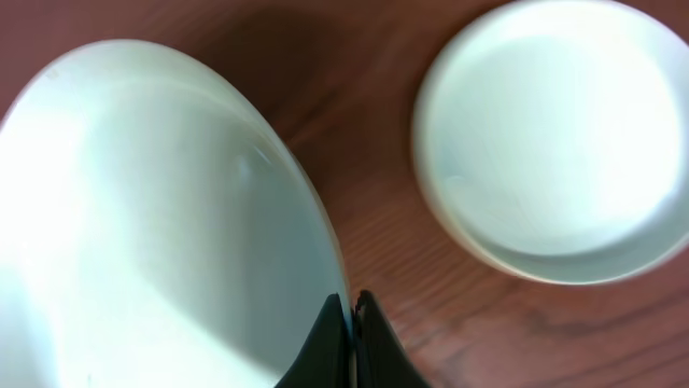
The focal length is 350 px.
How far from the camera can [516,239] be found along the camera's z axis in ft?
0.79

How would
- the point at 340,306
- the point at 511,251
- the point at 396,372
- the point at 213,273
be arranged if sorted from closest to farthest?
the point at 396,372, the point at 340,306, the point at 213,273, the point at 511,251

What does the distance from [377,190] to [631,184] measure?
173 mm

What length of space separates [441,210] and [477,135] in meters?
0.06

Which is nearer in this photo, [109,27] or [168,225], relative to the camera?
[168,225]

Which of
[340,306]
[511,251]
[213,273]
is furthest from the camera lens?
[511,251]

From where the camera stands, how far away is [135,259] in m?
0.16

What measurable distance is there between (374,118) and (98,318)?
0.664 feet

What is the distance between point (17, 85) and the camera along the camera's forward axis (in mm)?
279

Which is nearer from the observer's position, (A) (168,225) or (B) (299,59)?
(A) (168,225)

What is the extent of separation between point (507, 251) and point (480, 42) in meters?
0.15

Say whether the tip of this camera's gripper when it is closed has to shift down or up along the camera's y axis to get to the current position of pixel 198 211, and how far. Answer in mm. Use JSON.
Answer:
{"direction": "up", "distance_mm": 27}

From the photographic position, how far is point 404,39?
10.26 inches

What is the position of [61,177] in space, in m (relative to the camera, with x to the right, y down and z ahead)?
(-0.130, -0.007, 0.161)

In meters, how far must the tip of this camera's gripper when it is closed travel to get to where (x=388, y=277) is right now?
0.15

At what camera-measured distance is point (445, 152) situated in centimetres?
24.9

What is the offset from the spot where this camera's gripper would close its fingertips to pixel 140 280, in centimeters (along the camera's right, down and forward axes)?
(-9.1, 0.5, 6.3)

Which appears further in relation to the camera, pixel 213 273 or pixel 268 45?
pixel 268 45

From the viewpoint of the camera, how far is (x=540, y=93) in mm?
249

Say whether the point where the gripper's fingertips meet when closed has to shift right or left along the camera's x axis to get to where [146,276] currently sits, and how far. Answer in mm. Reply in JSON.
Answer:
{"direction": "left", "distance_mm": 88}

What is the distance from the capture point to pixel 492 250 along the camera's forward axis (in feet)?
0.78

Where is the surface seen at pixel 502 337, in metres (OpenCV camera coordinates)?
(0.109, 0.098, 0.234)

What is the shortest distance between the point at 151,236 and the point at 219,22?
0.638 ft

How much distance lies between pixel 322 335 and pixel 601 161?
0.26 meters

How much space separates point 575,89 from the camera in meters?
0.25

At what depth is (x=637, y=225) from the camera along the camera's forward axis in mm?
232

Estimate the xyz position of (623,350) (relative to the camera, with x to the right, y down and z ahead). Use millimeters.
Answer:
(187, 104, 229)
